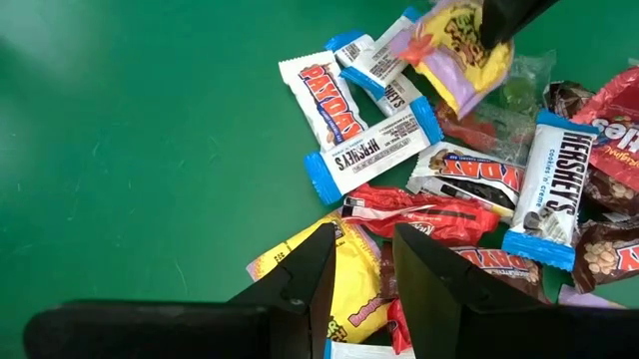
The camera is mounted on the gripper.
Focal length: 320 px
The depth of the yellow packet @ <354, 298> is 0.191 m.
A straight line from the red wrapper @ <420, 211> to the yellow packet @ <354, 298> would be 0.066 m long.
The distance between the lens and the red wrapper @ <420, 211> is 0.198 m.
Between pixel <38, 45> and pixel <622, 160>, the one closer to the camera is pixel <622, 160>.
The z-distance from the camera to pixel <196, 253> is 0.216 m.
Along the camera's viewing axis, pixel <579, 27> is 0.247 m out.
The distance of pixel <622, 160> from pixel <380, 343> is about 0.181 m.
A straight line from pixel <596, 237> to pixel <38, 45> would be 0.439 m long.
